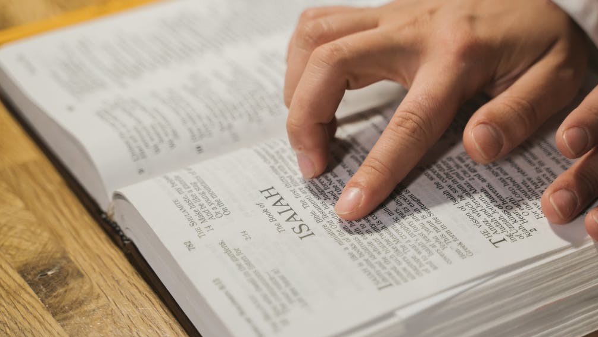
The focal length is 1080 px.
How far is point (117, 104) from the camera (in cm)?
53.1
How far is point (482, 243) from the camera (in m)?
0.414
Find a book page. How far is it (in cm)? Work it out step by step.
Pixel: (334, 258)
Edge pixels: (120, 222), (581, 218)
Size in pixels = sqrt((581 - 120)^2 + (222 - 218)^2) = 461 px
Actual size: about 18.0 cm
Depth = focal length * actual size / size in pixels = 1080 * 18.0 / 461 = 42.2 cm
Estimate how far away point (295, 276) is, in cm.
40.2
